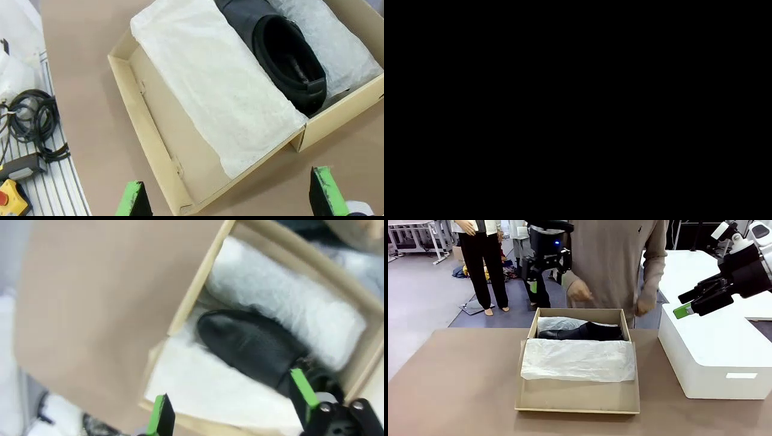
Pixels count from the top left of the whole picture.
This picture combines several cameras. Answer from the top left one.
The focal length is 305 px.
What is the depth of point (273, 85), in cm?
39.0
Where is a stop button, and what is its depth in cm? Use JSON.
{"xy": [10, 197], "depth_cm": 55.5}
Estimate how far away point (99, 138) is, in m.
0.513
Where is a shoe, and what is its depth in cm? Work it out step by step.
Position in the image: (275, 40)
Edge pixels: (254, 55), (295, 24)
Apparent size = √((295 − 254)² + (55 − 24)²) = 51 px
True size ≈ 7.2 cm
Depth = focal length × true size ÷ apparent size = 305 × 7.2 ÷ 51 = 43.1 cm
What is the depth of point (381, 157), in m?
0.442
